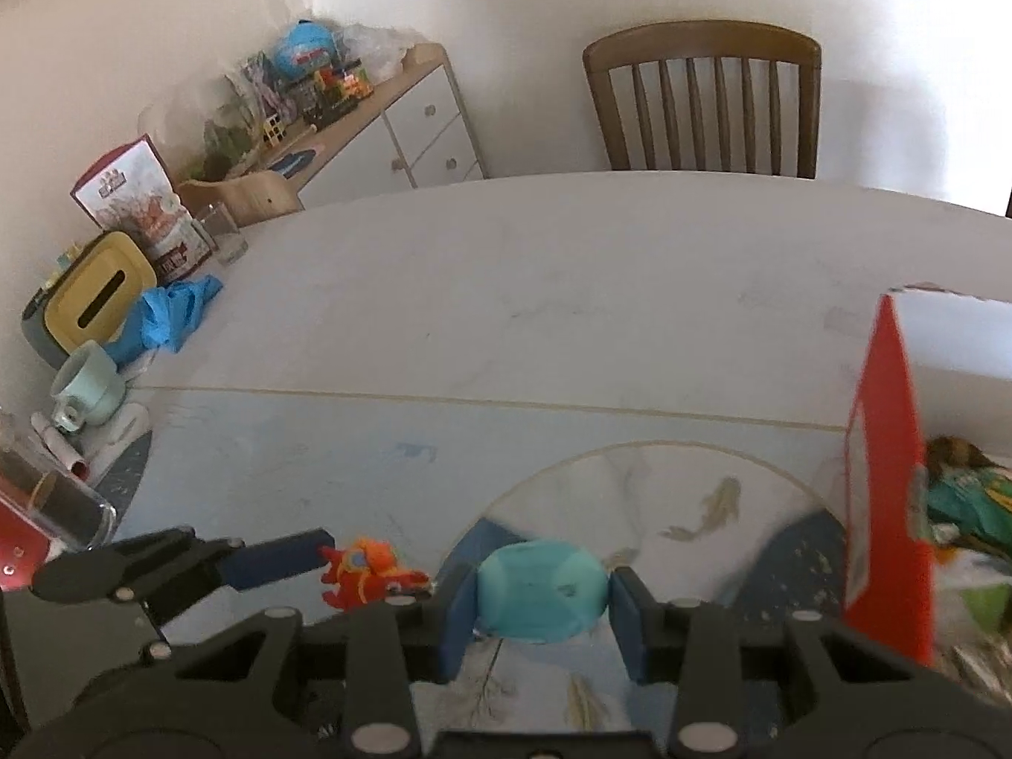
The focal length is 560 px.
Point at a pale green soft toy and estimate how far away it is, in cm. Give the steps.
Position in the image: (543, 591)
Edge pixels: (542, 540), (542, 641)
Apparent size = 641 - 540 = 101 px
Actual size ≈ 2.5 cm
Distance from the camera = focal length × actual size / apparent size = 560 × 2.5 / 101 = 13.9 cm
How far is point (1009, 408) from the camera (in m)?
0.22
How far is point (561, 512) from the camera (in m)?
0.31
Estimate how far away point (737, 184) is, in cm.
45.3
